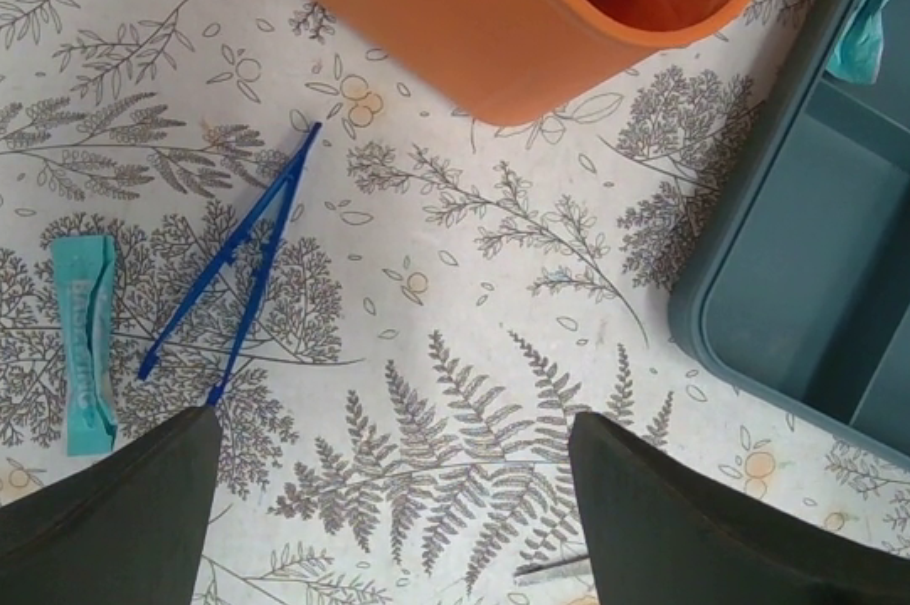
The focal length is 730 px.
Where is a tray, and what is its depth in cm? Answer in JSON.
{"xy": [895, 296], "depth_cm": 27.1}
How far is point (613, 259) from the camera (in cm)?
27.1
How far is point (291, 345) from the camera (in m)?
0.261
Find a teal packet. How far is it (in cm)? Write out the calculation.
Location: (84, 254)
Edges: (83, 236), (85, 454)
Apparent span = sqrt((85 - 83)^2 + (454 - 236)^2) = 218 px
Real span: about 7.5 cm
Distance from the camera = focal length * real span / apparent span = 730 * 7.5 / 218 = 25.1 cm
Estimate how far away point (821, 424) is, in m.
0.263
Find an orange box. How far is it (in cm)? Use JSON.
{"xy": [515, 36], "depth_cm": 16.5}
